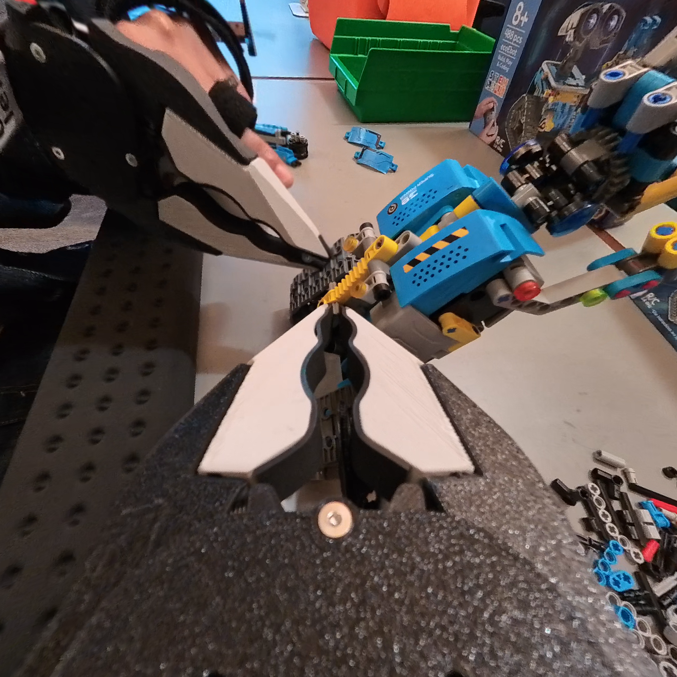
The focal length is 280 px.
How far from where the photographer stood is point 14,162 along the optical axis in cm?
25.6

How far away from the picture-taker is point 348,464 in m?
0.14

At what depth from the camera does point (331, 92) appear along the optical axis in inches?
23.96

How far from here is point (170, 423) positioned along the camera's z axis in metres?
0.19

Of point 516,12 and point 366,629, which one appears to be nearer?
point 366,629

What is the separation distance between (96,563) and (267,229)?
303 mm

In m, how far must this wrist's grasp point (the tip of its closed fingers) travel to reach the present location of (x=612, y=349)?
0.29

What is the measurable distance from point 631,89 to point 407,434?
0.436 feet

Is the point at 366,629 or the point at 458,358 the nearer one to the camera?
the point at 366,629

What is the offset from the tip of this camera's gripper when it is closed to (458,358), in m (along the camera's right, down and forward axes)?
(0.109, 0.033, 0.103)

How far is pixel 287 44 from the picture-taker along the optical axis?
79.4cm

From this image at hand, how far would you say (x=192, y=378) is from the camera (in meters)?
0.22

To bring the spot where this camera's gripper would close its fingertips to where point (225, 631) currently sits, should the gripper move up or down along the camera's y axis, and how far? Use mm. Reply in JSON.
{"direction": "down", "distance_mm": 56}

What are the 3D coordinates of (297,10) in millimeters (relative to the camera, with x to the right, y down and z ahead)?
(-151, -1205, 1043)

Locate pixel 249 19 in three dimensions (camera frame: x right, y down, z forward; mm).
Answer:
(-291, -1048, 932)

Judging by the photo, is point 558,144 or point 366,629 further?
point 558,144

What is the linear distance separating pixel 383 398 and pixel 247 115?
16.0 centimetres

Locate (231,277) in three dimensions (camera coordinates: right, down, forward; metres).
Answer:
(-0.109, -0.062, 0.289)

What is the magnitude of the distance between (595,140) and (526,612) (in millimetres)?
143

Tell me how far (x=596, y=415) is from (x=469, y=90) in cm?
59.5

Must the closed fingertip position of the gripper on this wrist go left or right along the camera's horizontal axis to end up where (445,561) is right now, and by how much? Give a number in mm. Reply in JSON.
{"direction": "right", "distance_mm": 18}

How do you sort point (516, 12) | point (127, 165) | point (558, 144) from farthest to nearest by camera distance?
point (516, 12) → point (127, 165) → point (558, 144)

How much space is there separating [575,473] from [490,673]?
23.5cm

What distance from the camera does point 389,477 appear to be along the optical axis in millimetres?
68

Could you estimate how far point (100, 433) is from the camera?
17.9cm

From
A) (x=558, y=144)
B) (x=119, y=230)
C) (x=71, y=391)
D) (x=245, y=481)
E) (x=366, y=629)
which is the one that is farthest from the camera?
(x=119, y=230)

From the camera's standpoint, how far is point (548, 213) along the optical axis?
0.11 meters
